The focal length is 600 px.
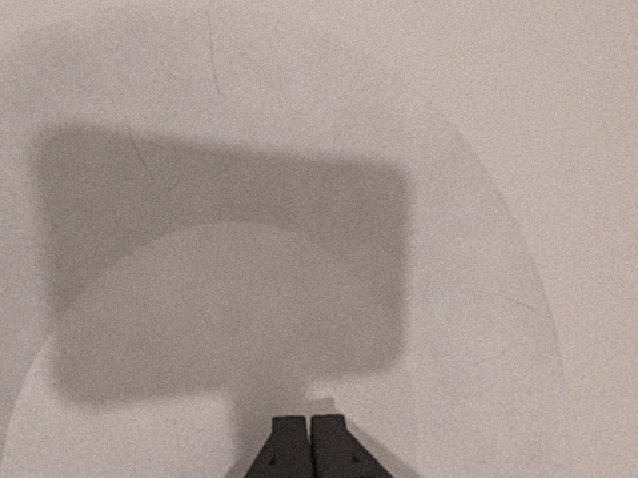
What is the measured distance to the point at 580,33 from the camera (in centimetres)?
23.1

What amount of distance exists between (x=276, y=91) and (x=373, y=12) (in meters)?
0.059

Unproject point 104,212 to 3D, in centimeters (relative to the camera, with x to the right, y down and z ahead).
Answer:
(-3.7, -0.5, 10.1)

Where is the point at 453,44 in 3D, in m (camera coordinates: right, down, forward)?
(0.039, -0.057, 0.182)

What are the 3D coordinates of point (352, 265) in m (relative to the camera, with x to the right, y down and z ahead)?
(0.007, 0.006, 0.140)

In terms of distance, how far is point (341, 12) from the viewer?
0.155m

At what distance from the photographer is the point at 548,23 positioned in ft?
0.714

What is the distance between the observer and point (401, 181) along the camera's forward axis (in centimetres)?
13.9

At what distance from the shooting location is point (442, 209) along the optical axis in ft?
0.475

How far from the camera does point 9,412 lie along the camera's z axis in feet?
0.296

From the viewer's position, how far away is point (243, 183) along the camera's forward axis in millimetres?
120

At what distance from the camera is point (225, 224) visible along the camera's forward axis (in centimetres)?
12.0

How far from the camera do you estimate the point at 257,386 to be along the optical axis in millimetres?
120
